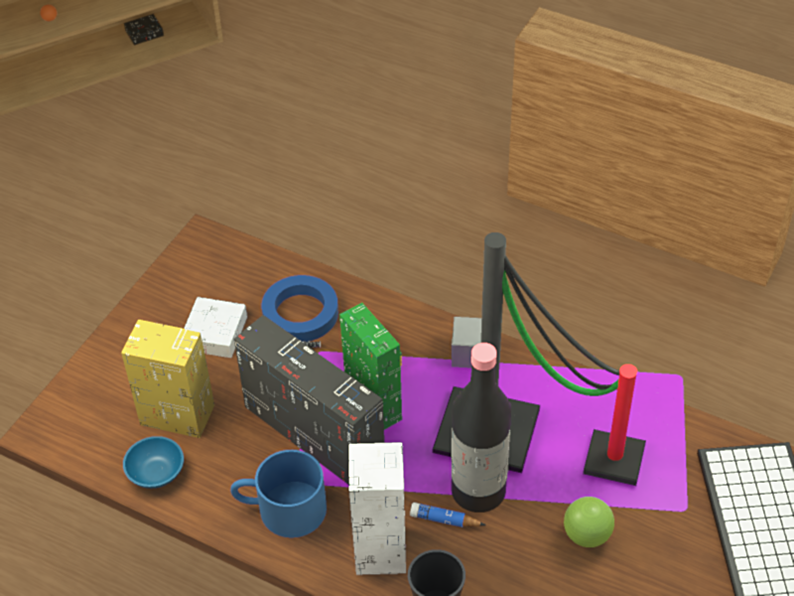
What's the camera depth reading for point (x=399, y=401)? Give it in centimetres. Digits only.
205

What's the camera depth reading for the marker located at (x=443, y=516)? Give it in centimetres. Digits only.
196

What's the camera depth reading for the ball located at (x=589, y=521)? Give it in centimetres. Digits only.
190

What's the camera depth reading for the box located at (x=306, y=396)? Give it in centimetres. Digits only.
194

